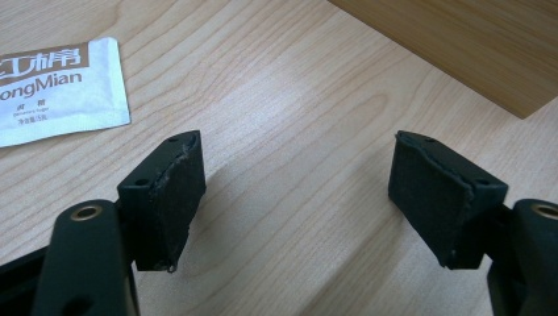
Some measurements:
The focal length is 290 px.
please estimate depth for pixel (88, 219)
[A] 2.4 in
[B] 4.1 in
A
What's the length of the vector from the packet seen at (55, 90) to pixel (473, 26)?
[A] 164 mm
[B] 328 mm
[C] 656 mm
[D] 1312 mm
A
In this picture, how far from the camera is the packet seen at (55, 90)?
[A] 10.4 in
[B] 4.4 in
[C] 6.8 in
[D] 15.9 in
B
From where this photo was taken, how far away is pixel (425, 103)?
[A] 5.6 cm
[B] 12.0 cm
B
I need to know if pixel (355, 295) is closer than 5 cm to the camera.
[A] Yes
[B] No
B
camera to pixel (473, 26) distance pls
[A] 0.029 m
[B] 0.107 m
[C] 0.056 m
B
